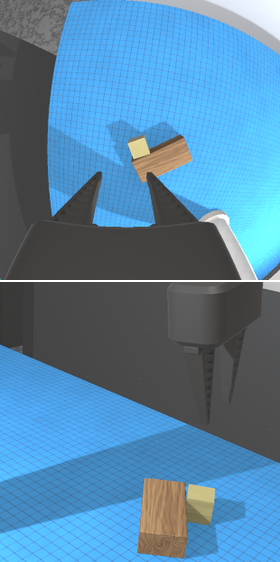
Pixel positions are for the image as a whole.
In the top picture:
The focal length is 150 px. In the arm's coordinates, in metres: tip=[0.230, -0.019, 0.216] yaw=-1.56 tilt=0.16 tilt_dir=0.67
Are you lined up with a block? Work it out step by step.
Block: pixel (138, 146)
Spot straight below the gripper: (131, 146)
Error right in the image ~ 0.014 m
Error up in the image ~ 0.008 m
Image right, in the arm's axes = (cos(yaw), sin(yaw)) = (cos(-1.56), sin(-1.56)) = (0.011, -1.000)
Image up, in the arm's axes = (-sin(yaw), cos(yaw)) = (1.000, 0.011)
Move = error right * image right + error up * image up = 0.014 * (0.011, -1.000) + 0.008 * (1.000, 0.011) = (0.008, -0.014) m
New position = tip + move = (0.230, -0.019) + (0.008, -0.014) = (0.238, -0.033) m
Distance to move = sqrt(0.008**2 + (-0.014)**2) = 0.016 m
Lined up (within 0.02 m)? 0.016 < 0.02, so yes
